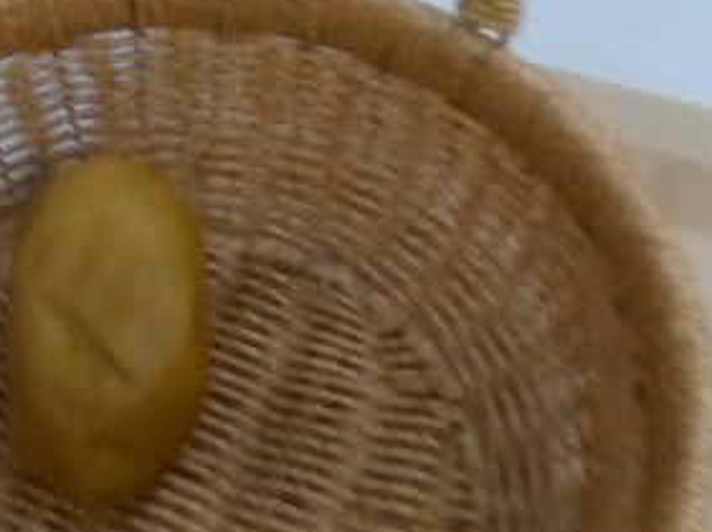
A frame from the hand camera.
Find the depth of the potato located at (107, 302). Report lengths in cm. It's about 38.2 centimetres away.
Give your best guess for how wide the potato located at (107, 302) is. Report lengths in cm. I'd put it at 4.9 centimetres.
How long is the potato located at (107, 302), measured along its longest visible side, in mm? Probably 91 millimetres.
